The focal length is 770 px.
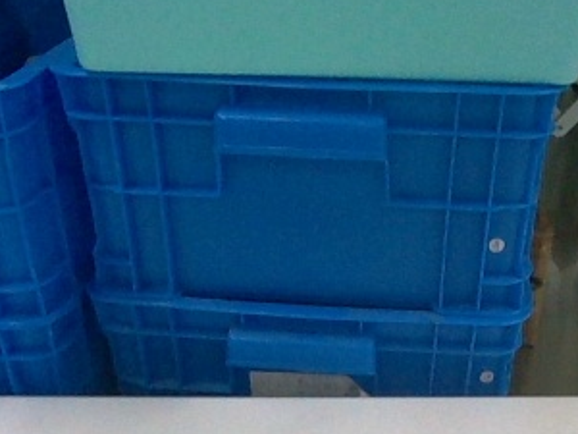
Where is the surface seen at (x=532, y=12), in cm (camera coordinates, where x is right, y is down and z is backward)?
(13.7, -11.5, -43.7)

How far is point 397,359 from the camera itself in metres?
0.544

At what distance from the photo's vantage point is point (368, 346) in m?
0.528

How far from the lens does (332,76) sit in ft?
1.540

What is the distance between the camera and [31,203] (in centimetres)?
50.4

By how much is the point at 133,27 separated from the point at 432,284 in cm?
24.8

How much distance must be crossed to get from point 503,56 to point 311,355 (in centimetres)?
23.8

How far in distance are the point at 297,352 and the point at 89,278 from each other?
0.518ft

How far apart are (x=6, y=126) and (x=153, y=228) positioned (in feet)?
0.358

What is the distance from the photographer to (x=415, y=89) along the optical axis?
461 millimetres

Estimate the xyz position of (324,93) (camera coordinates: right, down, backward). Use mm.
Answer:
(22, -73, -476)

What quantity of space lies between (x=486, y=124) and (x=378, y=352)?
0.178 m

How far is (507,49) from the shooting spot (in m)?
0.448

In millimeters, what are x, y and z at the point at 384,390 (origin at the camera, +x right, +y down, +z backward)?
(70, 128, -555)

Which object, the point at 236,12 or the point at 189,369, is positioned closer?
the point at 236,12

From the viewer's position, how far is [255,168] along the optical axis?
501 millimetres

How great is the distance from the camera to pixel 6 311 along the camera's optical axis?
20.55 inches

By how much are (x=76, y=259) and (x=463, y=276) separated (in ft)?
0.879

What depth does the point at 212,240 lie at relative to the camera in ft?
1.726
